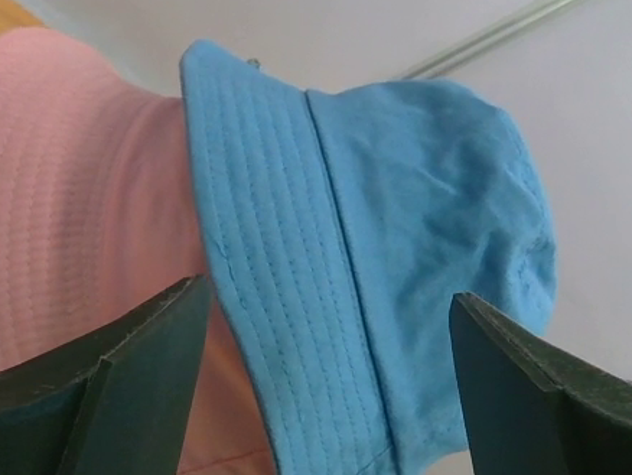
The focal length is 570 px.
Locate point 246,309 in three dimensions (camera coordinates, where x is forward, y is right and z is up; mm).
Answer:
(180, -22, -23)

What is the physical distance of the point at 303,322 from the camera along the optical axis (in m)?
0.189

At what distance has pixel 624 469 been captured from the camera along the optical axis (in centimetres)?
6.0

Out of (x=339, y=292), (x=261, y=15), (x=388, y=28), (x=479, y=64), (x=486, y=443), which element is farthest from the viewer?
(x=479, y=64)

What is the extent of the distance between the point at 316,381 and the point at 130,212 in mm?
89

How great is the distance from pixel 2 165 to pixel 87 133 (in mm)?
32

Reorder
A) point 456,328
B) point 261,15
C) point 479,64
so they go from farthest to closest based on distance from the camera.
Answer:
point 479,64, point 261,15, point 456,328

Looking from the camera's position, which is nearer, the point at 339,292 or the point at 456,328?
the point at 456,328

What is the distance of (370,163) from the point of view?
21.2cm

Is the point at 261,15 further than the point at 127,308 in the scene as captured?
Yes

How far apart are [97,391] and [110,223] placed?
0.434 feet

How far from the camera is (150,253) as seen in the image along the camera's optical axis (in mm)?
199

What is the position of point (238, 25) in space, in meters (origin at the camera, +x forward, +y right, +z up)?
(0.745, -0.102, 0.282)

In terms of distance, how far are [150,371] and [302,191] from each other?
10.5 cm

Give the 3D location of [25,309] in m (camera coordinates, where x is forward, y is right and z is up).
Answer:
(0.197, -0.101, -0.025)

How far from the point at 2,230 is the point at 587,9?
1.036 m

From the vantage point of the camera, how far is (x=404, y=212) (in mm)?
207

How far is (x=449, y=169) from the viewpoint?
0.707 feet

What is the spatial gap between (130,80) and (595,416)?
2.549 feet

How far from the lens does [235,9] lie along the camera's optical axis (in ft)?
2.360

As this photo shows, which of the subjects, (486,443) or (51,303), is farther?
(51,303)

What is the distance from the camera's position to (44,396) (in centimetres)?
7.1

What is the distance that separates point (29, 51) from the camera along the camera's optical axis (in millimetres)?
227
